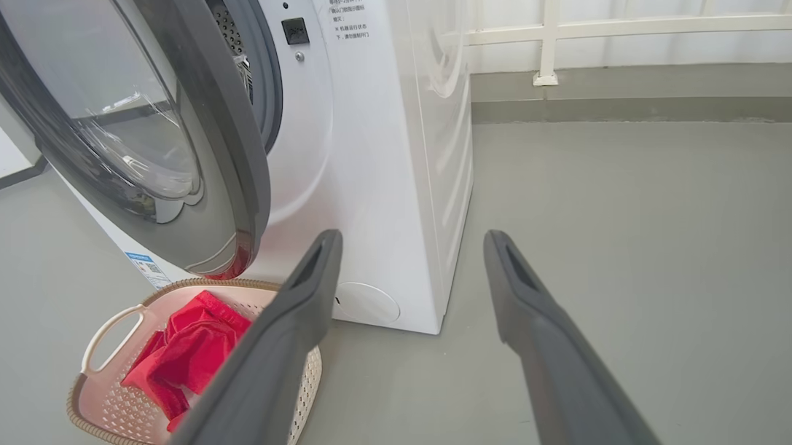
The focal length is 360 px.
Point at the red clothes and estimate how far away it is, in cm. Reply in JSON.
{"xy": [187, 350], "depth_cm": 40.0}
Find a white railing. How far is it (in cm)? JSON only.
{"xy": [554, 30], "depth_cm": 91.0}
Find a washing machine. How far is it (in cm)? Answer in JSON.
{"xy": [387, 140], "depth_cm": 32.2}
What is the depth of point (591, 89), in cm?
93.7
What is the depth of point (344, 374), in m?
0.491
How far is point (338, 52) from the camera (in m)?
0.286
